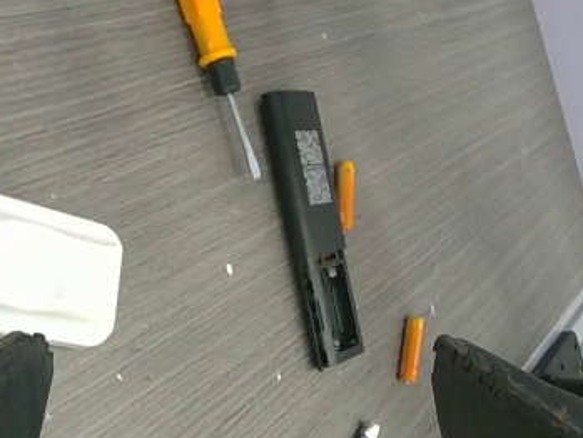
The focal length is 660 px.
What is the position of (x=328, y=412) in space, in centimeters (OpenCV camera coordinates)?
(2.0, 10.6, 35.5)

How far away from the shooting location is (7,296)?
0.708 ft

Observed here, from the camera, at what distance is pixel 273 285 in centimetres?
34.1

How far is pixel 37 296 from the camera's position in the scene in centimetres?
22.4

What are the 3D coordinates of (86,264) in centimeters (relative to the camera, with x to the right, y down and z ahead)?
(-7.7, 1.7, 24.2)

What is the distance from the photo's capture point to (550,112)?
68.5 centimetres

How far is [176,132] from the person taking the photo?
312 millimetres

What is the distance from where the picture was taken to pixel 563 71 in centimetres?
71.6

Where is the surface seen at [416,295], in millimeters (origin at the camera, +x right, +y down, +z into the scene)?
(83, 51, 441)

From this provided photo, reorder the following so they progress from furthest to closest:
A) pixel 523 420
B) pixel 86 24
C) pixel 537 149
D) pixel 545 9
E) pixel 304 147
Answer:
pixel 545 9 → pixel 537 149 → pixel 304 147 → pixel 86 24 → pixel 523 420

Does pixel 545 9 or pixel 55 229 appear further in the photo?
pixel 545 9

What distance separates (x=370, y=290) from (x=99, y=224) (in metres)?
0.188

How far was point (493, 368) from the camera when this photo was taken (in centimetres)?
11.6

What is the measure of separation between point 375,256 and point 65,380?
0.221 m

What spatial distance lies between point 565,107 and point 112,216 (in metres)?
0.594

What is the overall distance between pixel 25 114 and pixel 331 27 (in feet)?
0.739

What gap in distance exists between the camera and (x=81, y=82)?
10.93 inches

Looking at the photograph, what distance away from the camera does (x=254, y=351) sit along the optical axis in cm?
32.3

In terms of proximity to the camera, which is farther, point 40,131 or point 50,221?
point 40,131

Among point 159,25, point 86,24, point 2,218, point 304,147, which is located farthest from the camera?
point 304,147

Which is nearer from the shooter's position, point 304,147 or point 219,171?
point 219,171

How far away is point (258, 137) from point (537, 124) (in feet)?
1.297

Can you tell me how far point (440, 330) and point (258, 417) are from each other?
184 mm
